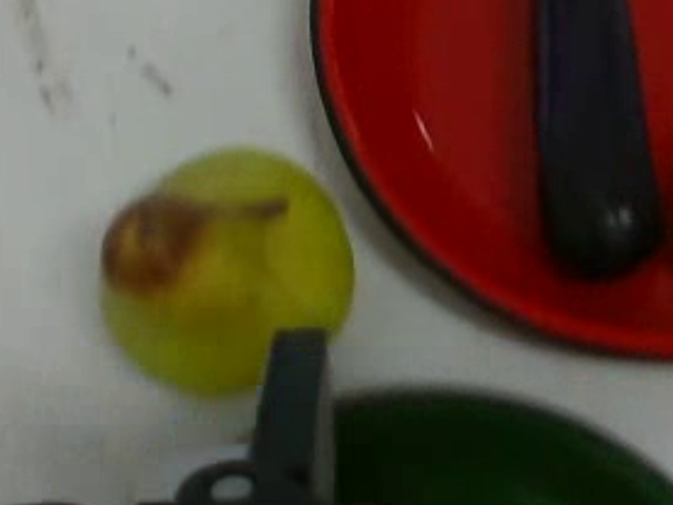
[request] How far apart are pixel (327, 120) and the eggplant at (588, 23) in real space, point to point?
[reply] Somewhere around 104 millimetres.
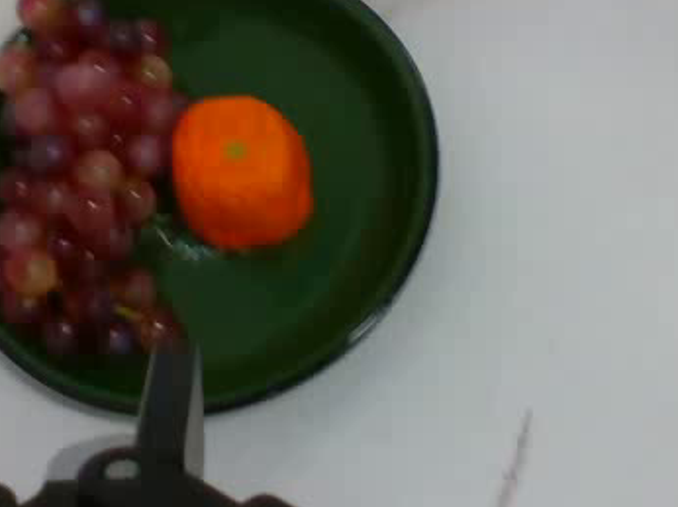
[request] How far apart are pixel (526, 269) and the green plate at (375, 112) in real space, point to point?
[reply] Somewhere around 98 millimetres.
